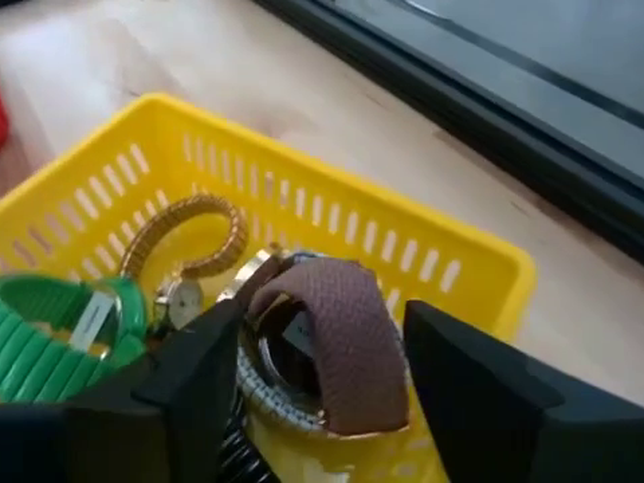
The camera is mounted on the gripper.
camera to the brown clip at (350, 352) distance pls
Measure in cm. 10.3 cm
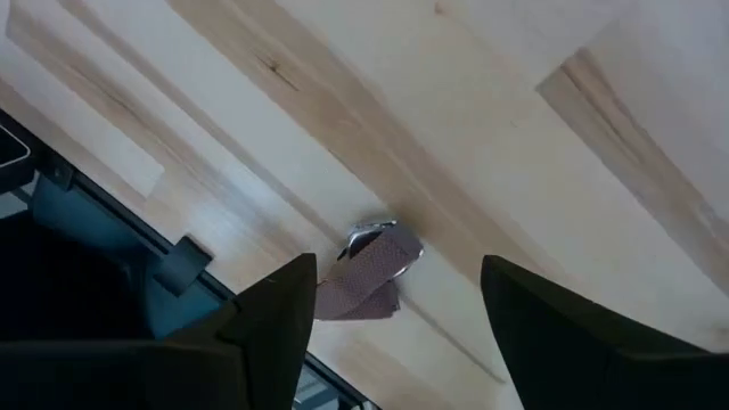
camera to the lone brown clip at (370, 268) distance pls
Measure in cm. 19.8 cm
